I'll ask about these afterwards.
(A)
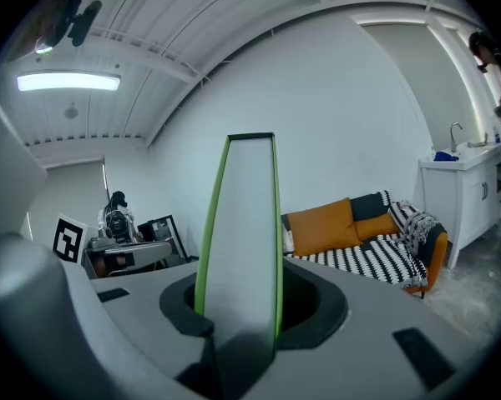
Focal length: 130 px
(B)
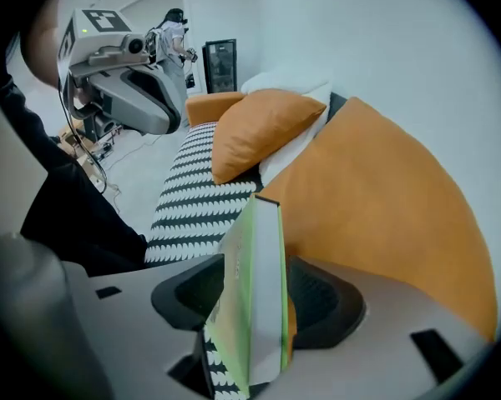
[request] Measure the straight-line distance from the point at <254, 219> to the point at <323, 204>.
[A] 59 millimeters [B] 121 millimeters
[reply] [B] 121 millimeters
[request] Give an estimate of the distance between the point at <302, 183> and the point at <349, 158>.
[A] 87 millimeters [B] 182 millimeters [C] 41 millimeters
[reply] [A] 87 millimeters
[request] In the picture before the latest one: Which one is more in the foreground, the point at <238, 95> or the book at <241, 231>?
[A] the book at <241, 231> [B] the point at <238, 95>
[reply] [A] the book at <241, 231>
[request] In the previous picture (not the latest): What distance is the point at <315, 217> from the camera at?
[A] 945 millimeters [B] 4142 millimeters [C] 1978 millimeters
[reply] [A] 945 millimeters
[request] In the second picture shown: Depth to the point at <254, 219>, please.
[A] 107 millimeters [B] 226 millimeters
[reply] [A] 107 millimeters
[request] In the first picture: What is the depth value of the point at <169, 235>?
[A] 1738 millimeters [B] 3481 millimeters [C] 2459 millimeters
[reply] [A] 1738 millimeters
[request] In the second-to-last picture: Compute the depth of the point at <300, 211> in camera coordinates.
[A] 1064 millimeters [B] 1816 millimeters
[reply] [A] 1064 millimeters
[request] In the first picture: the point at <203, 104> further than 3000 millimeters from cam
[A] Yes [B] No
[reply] [B] No
